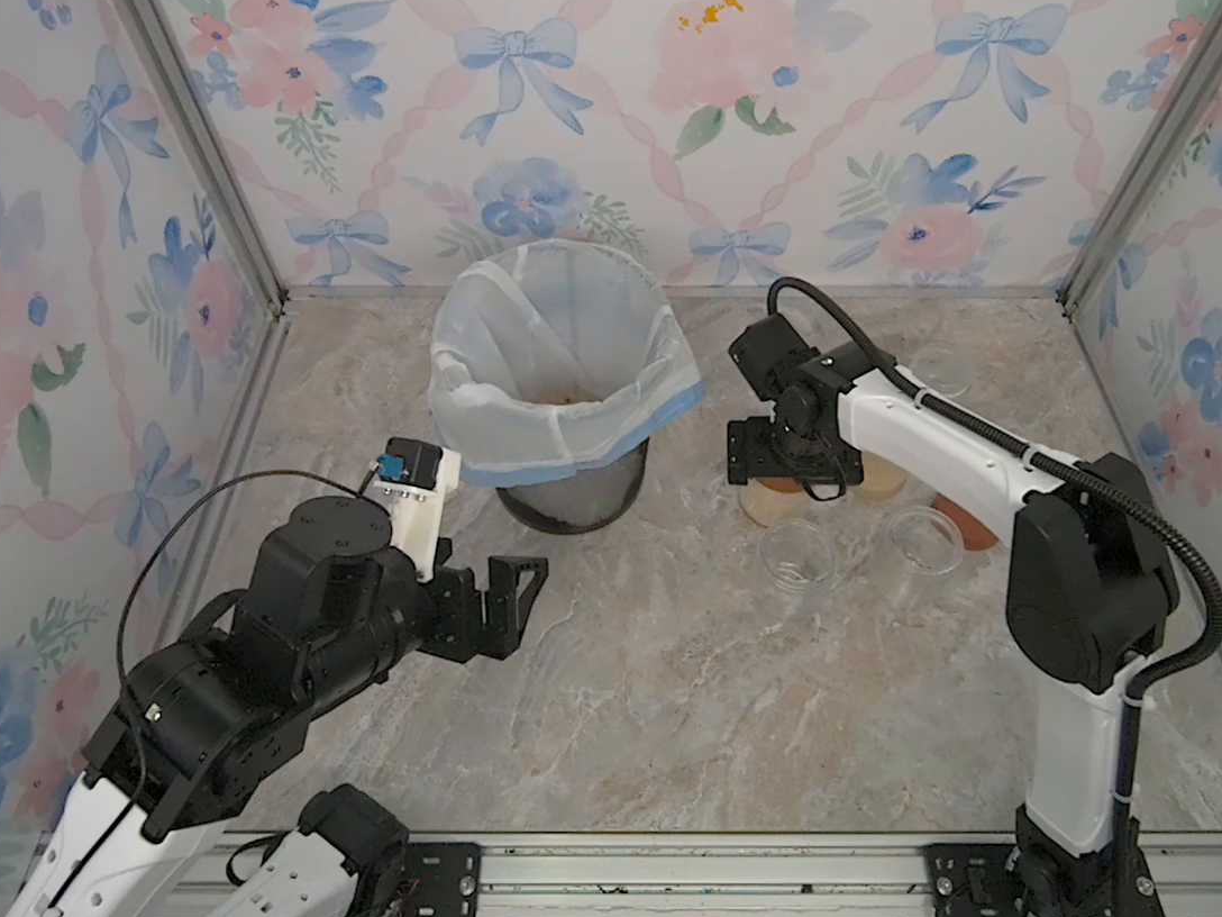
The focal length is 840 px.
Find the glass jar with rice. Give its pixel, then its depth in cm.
(792, 552), 97.0 cm
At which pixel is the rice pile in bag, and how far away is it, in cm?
(566, 392), 105.3 cm
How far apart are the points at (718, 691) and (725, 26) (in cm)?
73.7
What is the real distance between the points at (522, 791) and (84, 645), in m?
0.459
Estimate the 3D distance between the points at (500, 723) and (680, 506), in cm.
32.0
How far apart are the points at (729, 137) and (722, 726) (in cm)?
69.9
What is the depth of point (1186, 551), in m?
0.474
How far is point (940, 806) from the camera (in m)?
0.808
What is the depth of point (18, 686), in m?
0.750
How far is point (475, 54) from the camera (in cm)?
98.3
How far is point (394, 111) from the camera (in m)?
1.043
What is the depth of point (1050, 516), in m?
0.514
